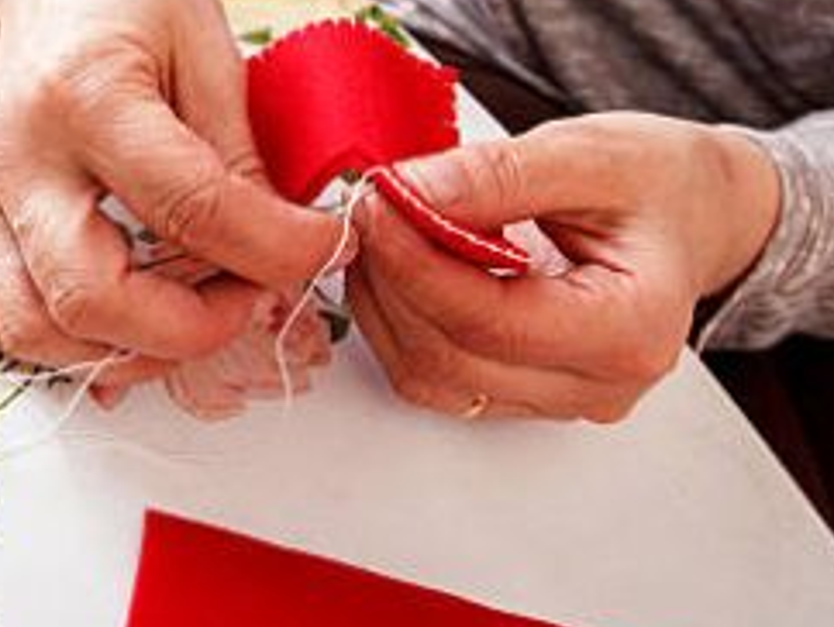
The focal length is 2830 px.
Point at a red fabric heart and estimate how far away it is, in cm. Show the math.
Location: (360, 125)
Endpoints: (263, 49), (529, 263)
Span in the image = √((529 - 263)² + (263 - 49)²) = 341 px
Real span ≈ 10.0 cm
Distance from the camera = focal length × real span / span in the image = 2830 × 10.0 / 341 = 83.0 cm
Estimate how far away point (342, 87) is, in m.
0.823
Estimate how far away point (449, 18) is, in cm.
114.6
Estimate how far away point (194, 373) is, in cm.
83.2
